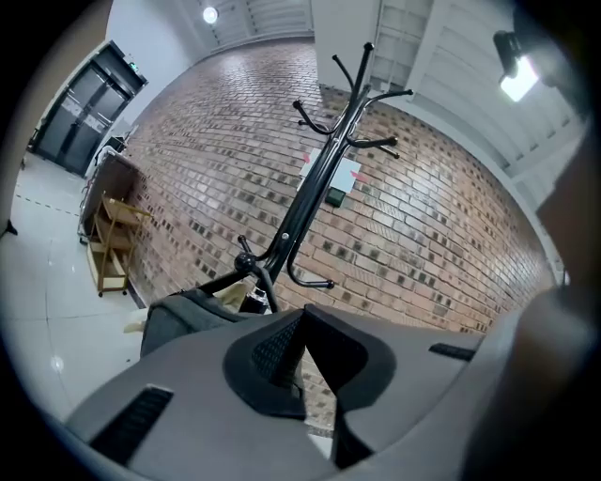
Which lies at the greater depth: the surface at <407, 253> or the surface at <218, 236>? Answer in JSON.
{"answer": "surface at <218, 236>"}

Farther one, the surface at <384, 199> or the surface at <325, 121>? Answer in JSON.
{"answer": "surface at <325, 121>"}

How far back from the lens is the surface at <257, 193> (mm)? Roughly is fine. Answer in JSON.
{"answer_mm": 727}

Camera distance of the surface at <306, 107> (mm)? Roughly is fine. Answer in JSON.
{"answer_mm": 802}

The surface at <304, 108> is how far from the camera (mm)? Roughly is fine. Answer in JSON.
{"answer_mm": 802}

